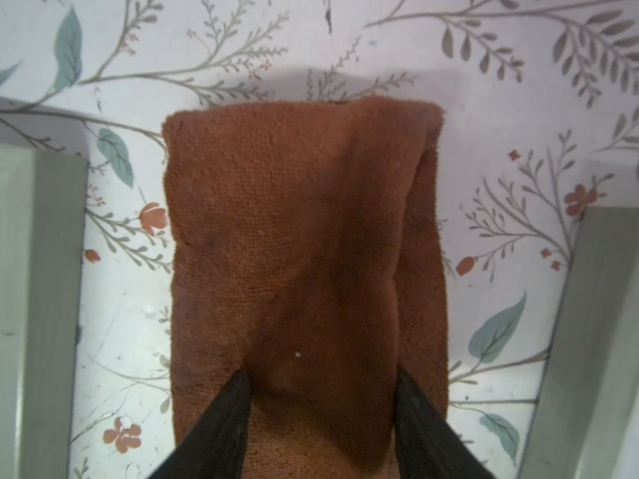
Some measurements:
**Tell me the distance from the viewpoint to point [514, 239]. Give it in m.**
0.111 m

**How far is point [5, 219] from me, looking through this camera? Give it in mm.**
95 mm

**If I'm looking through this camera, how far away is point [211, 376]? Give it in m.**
0.096 m

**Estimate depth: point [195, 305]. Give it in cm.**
9.5 cm

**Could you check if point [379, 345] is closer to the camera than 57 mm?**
No

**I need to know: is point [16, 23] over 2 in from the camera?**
Yes

